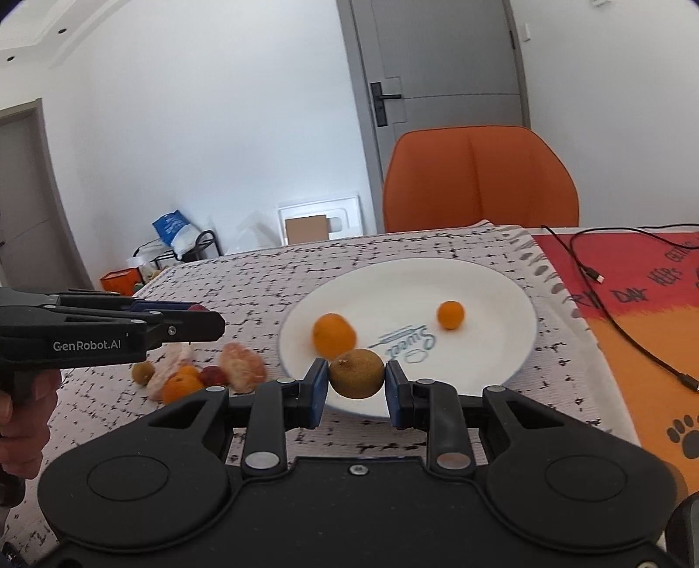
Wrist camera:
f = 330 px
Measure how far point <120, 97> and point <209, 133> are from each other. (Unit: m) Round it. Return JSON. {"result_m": 0.9}
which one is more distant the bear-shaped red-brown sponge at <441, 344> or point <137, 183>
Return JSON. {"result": null}
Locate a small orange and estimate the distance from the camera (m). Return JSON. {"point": [450, 315], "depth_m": 0.3}
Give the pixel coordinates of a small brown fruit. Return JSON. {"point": [143, 372]}
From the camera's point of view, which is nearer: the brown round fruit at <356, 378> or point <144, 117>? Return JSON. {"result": "brown round fruit at <356, 378>"}
